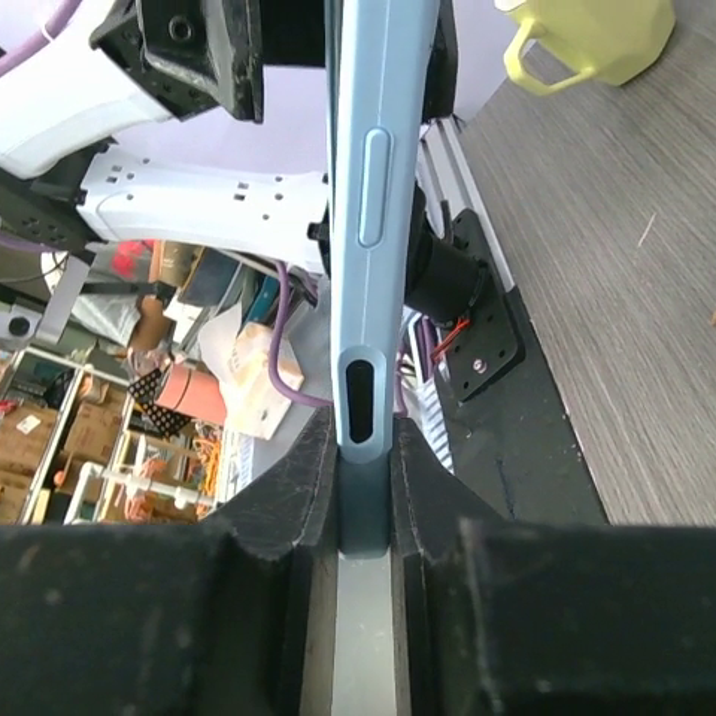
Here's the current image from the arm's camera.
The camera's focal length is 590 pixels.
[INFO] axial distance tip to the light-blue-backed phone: 0.6 centimetres.
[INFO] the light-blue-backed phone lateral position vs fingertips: Right: 0.4 centimetres.
